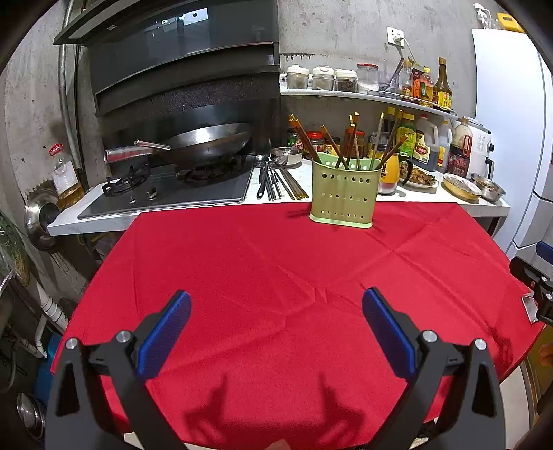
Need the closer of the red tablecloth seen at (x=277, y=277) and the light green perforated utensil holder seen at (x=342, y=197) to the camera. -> The red tablecloth, I think.
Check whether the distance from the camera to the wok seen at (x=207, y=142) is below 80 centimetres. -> yes
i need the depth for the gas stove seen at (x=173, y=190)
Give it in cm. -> I'd estimate 62.8 centimetres.
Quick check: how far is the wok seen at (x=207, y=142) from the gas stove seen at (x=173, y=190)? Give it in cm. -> I get 21.4 centimetres.
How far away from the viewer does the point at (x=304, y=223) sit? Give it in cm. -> About 45.4 centimetres from the camera.
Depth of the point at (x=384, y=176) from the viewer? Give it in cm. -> Its depth is about 52.0 centimetres.
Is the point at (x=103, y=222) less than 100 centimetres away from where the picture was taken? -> yes
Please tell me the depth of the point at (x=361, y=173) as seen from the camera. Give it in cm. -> 36.8 centimetres.
